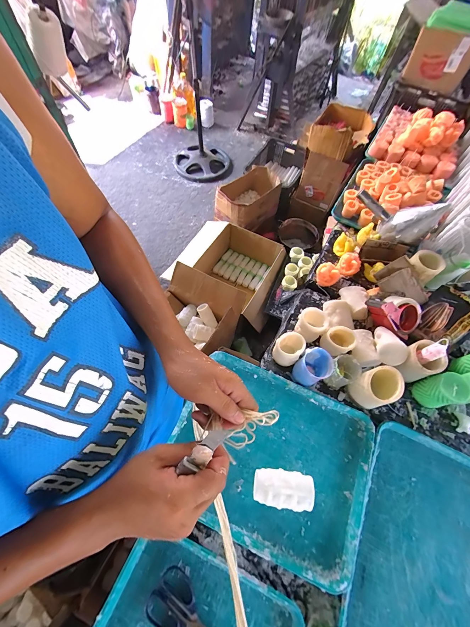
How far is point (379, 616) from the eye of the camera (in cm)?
48.0

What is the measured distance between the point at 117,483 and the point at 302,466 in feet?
1.509

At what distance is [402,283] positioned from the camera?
77.2cm

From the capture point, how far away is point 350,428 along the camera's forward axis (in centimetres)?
63.0

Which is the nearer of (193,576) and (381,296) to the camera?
(193,576)

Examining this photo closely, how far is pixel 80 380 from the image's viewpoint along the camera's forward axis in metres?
0.264

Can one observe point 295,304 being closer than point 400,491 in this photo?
No

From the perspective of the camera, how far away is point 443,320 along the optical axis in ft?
2.359

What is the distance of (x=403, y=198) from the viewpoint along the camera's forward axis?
0.927 meters

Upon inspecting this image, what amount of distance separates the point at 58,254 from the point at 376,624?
2.582ft

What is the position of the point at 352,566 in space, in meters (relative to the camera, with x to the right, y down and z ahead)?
(0.227, 0.488, 0.498)

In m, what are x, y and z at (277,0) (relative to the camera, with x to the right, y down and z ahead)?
(0.249, -1.858, 1.532)

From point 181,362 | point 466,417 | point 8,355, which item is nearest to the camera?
point 8,355

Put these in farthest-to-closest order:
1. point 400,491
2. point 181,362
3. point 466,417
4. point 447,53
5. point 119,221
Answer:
point 447,53 > point 466,417 > point 400,491 > point 119,221 > point 181,362

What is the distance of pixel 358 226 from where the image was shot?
922 mm

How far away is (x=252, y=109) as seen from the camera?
2.167m

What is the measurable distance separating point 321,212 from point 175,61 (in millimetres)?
1764

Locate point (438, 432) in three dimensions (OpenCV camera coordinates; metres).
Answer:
(0.507, 0.295, 0.644)

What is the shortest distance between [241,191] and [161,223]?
59.7cm

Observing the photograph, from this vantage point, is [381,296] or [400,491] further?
[381,296]

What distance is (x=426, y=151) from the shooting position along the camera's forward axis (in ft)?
3.759

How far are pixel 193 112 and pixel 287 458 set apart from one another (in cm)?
252.9

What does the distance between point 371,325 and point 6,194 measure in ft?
2.622
